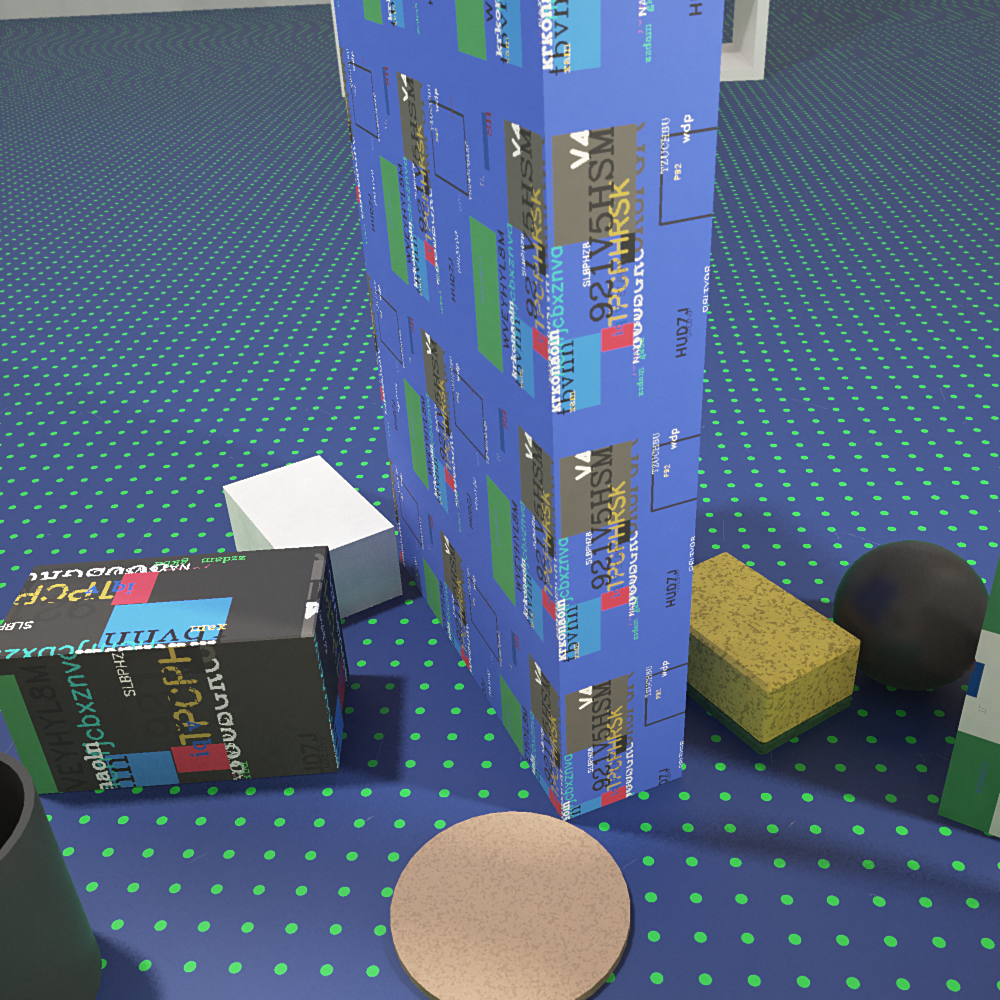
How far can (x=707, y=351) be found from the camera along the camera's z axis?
809 mm

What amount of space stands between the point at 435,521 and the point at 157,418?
34.7 cm

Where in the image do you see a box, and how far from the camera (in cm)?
[175, 670], 41.8 cm

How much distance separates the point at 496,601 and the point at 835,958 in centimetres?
18.0

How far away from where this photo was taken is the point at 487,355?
37.0 cm

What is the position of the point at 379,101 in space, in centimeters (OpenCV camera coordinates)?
(-4.7, -15.7, 41.4)

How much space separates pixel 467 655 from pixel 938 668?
0.684 feet

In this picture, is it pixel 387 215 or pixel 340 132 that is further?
pixel 340 132

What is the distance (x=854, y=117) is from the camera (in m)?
1.455

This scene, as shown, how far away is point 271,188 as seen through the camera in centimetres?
128.8

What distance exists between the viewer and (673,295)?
0.324 metres

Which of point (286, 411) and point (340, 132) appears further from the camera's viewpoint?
point (340, 132)

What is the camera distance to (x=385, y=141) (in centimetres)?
41.9

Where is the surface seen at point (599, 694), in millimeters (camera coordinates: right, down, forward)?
(37, 73, 396)

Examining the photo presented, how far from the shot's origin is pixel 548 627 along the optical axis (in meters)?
0.381

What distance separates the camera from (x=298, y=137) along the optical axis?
152.4cm

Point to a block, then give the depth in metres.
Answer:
[319, 519], 0.546 metres

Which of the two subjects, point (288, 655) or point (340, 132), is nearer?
point (288, 655)

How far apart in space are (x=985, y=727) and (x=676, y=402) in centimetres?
17.1
